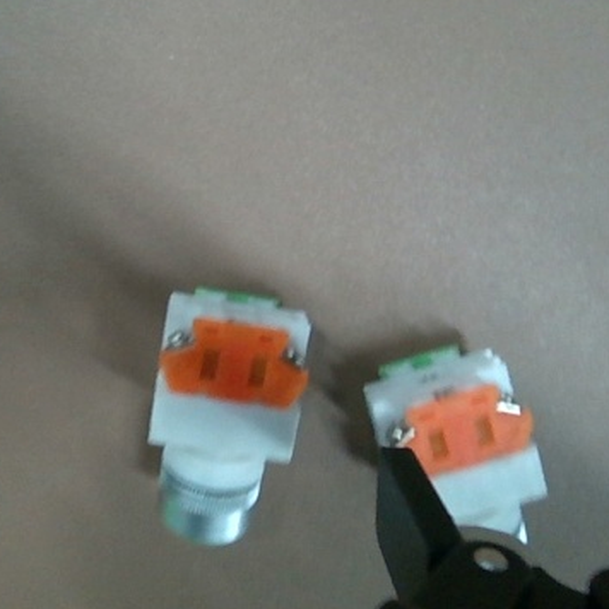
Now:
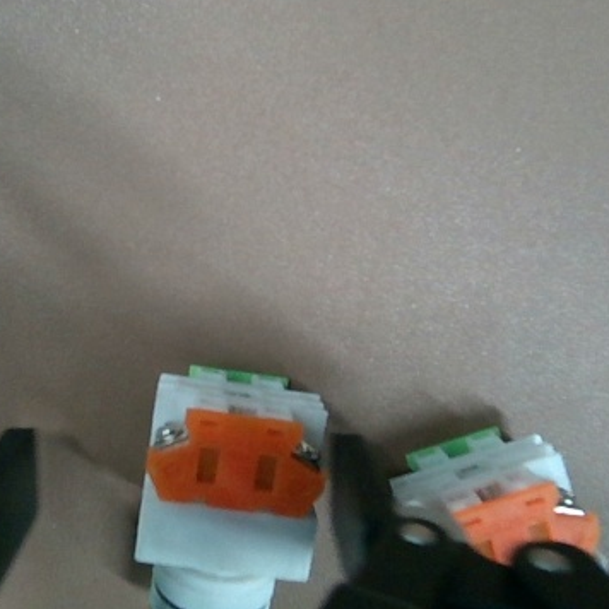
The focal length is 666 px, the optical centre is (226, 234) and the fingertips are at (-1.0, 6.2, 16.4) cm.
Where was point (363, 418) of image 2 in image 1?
[342, 334]
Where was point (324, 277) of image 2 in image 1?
[311, 214]
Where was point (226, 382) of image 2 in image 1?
[226, 301]
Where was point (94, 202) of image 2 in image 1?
[116, 147]
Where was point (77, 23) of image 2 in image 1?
out of view
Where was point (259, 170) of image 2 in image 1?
[257, 120]
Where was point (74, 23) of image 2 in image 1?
out of view
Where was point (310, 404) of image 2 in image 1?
[297, 320]
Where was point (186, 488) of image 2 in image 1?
[191, 382]
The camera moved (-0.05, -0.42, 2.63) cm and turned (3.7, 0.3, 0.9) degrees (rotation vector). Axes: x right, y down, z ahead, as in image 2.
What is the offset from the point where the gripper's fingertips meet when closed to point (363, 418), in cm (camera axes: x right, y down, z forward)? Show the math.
In image 1: (342, 334)
Lens distortion: small
Without the rotation = (342, 334) rotated by (-3.7, -0.3, -0.9) degrees = (342, 377)
Disparity in y = 377 − 418 = -41 px
Pixels from centre = 377 − 234 = 143 px
Depth = (focal length × move down − pixels from centre × move ahead) ÷ disparity = (666 × (-0.42) − 143 × 2.63) ÷ (-41) = (-279.72 − 376.09) ÷ (-41) = -655.81 ÷ (-41) = 16.0 cm
Right of the camera = (x − centre x) × depth ÷ focal length = (363 − 226) × 16.0 ÷ 666 = 3.3 cm
Down from the camera = (y − centre y) × depth ÷ focal length = (418 − 234) × 16.0 ÷ 666 = 4.4 cm
From the fingertips = (right, down, depth) − fingertips = (3.3, 4.4, 16.0) − (-1.0, 6.2, 16.4) = (4.3, -1.8, -0.4) cm
Would closing now pinch that exact spot? maybe
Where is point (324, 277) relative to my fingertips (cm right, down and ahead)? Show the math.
In image 1: (311, 214)
Lens distortion: small
Without the rotation = (311, 214) rotated by (-3.7, -0.3, -0.9) degrees = (307, 256)
Disparity in y = 256 − 277 = -21 px
Pixels from centre = 256 − 234 = 22 px
Depth = (focal length × move down − pixels from centre × move ahead) ÷ disparity = (666 × (-0.42) − 22 × 2.63) ÷ (-21) = (-279.72 − 57.86) ÷ (-21) = -337.58 ÷ (-21) = 16.1 cm
Right of the camera = (x − centre x) × depth ÷ focal length = (324 − 226) × 16.1 ÷ 666 = 2.4 cm
Down from the camera = (y − centre y) × depth ÷ focal length = (277 − 234) × 16.1 ÷ 666 = 1.0 cm
From the fingertips = (right, down, depth) − fingertips = (2.4, 1.0, 16.1) − (-1.0, 6.2, 16.4) = (3.4, -5.2, -0.3) cm
Would closing now pinch that exact spot? no
